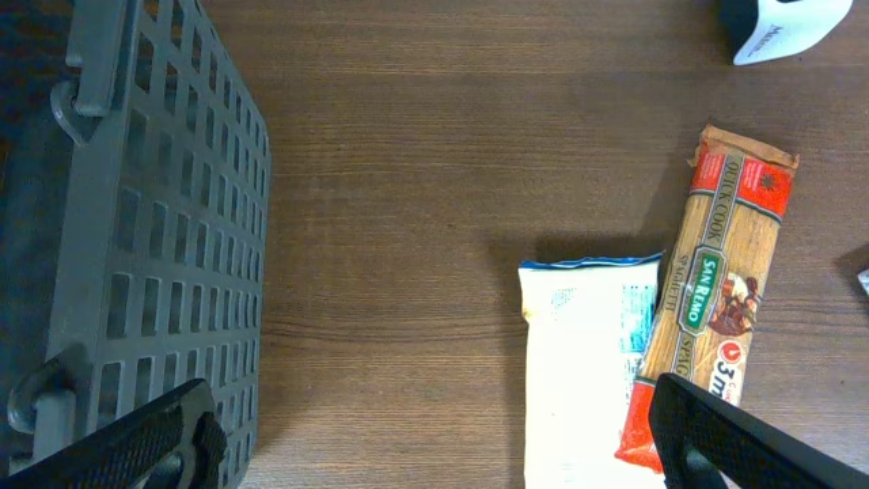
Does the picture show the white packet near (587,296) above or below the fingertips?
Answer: above
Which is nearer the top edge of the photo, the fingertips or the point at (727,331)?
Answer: the point at (727,331)
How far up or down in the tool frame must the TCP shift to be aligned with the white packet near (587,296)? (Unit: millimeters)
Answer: down: 136 mm
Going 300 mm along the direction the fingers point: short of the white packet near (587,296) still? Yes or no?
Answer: no
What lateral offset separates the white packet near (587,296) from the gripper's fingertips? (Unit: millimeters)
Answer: right: 130 mm
